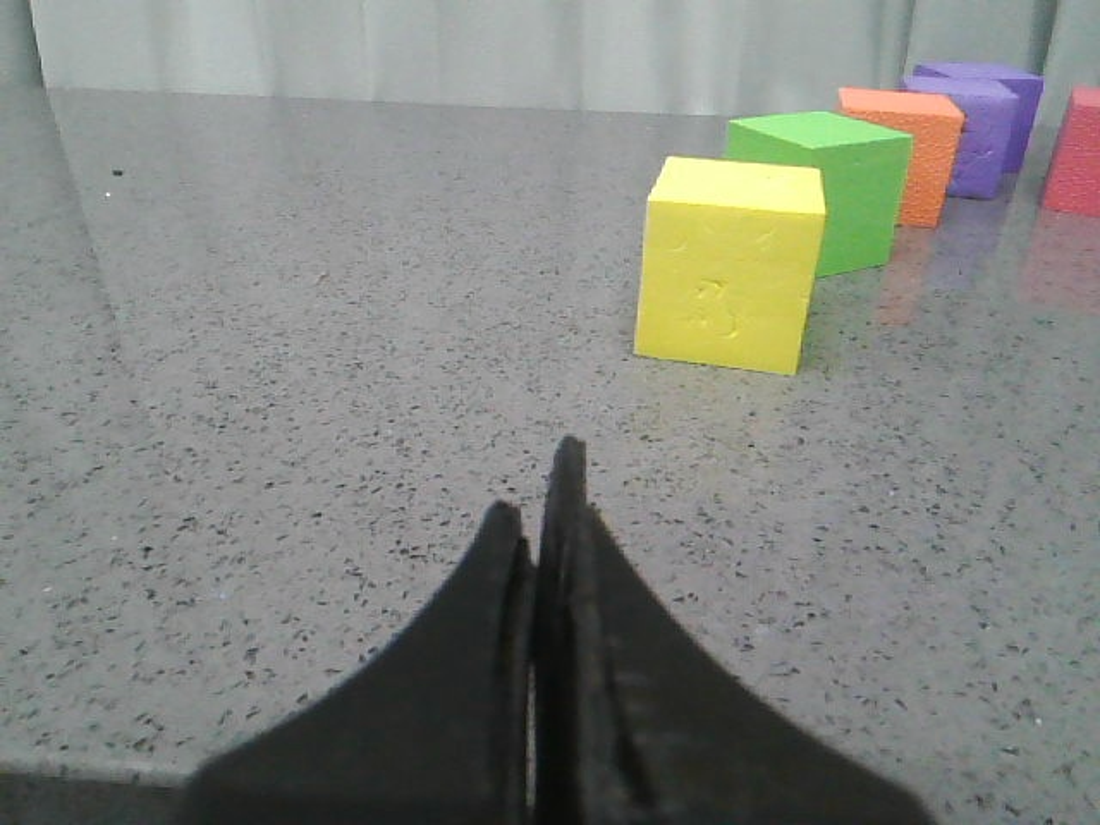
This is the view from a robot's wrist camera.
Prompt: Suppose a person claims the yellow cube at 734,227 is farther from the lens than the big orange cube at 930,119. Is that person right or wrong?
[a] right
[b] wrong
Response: [b] wrong

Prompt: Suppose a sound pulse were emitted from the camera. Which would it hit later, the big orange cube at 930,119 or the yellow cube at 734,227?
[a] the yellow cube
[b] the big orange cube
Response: [b] the big orange cube

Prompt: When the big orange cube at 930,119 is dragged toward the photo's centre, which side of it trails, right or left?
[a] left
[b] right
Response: [b] right

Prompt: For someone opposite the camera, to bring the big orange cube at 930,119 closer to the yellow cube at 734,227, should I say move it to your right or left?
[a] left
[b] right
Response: [b] right

